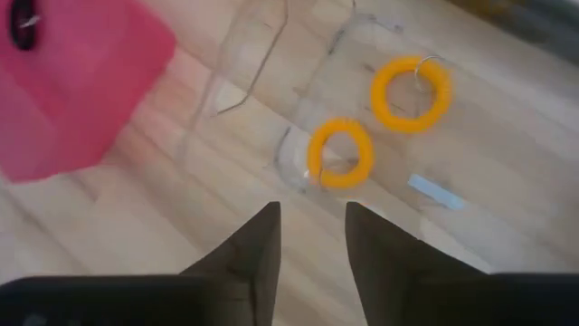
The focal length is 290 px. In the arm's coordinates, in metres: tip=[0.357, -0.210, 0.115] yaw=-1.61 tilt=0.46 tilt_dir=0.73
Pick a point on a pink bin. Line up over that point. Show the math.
Pink bin: at (77, 81)
Going straight down, the gripper lands at: (351, 184)
Error right in the picture ≈ -0.278 m
Error up in the picture ≈ 0.096 m
Picture right, in the arm's axes = (cos(yaw), sin(yaw)) = (cos(-1.61), sin(-1.61)) = (-0.039, -0.999)
Picture up, in the arm's axes = (-sin(yaw), cos(yaw)) = (0.999, -0.039)
Move = error right · picture right + error up · picture up = -0.278 · (-0.039, -0.999) + 0.096 · (0.999, -0.039) = (0.107, 0.274) m
New position = tip + move = (0.357, -0.210) + (0.107, 0.274) = (0.464, 0.064) m
Distance to move = √(0.107² + 0.274²) = 0.294 m
Lined up to begin with (within 0.02 m)? 0.294 ≥ 0.02, so no
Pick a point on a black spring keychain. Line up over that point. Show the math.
Black spring keychain: at (23, 21)
Going straight down, the gripper lands at: (351, 184)
Error right in the picture ≈ -0.340 m
Error up in the picture ≈ 0.162 m
Picture right, in the arm's axes = (cos(yaw), sin(yaw)) = (cos(-1.61), sin(-1.61)) = (-0.039, -0.999)
Picture up, in the arm's axes = (-sin(yaw), cos(yaw)) = (0.999, -0.039)
Move = error right · picture right + error up · picture up = -0.340 · (-0.039, -0.999) + 0.162 · (0.999, -0.039) = (0.175, 0.333) m
New position = tip + move = (0.357, -0.210) + (0.175, 0.333) = (0.532, 0.123) m
Distance to move = √(0.175² + 0.333²) = 0.376 m
Lined up to begin with (within 0.02 m)? 0.376 ≥ 0.02, so no
